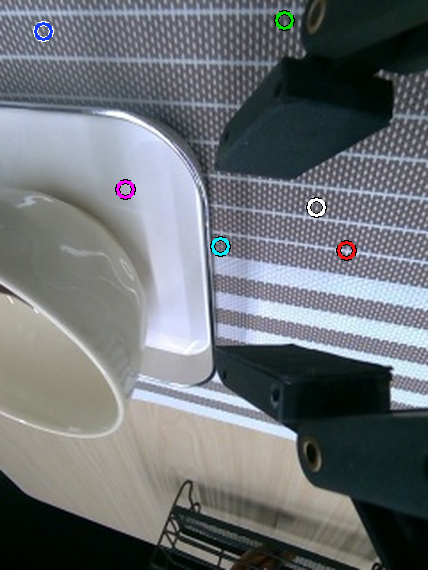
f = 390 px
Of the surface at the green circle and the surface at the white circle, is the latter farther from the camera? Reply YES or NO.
YES

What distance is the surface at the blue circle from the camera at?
It's about 13.3 cm away.

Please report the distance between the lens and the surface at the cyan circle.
Estimated at 17.0 cm.

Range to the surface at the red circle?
Depth: 15.2 cm.

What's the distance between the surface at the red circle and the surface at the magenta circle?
I'd say 9.3 cm.

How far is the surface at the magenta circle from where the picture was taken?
It's about 16.2 cm away.

